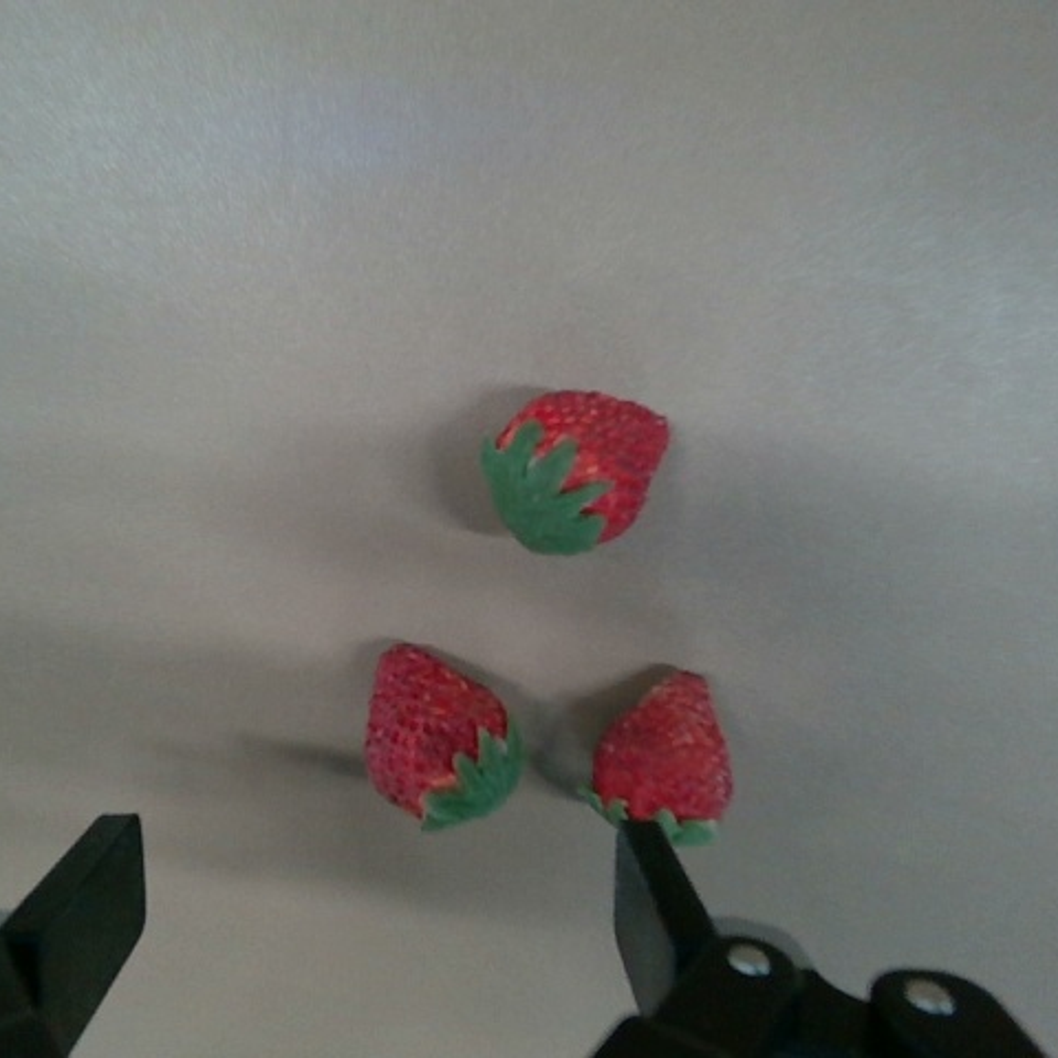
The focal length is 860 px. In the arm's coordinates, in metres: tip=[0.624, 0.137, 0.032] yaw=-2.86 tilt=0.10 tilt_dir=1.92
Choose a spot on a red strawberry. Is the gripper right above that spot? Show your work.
Red strawberry: pixel (441, 737)
Where the gripper would land: (391, 800)
Gap right in the image ~ 0.011 m
Gap up in the image ~ 0.013 m
Image right, in the arm's axes = (cos(yaw), sin(yaw)) = (cos(-2.86), sin(-2.86)) = (-0.961, -0.278)
Image up, in the arm's axes = (-sin(yaw), cos(yaw)) = (0.278, -0.961)
Move = gap right * image right + gap up * image up = 0.011 * (-0.961, -0.278) + 0.013 * (0.278, -0.961) = (-0.007, -0.016) m
Goal = tip + move = (0.624, 0.137) + (-0.007, -0.016) = (0.617, 0.121) m
Distance to move = sqrt((-0.007)**2 + (-0.016)**2) = 0.017 m
Lined up (within 0.02 m)? 0.017 < 0.02, so yes
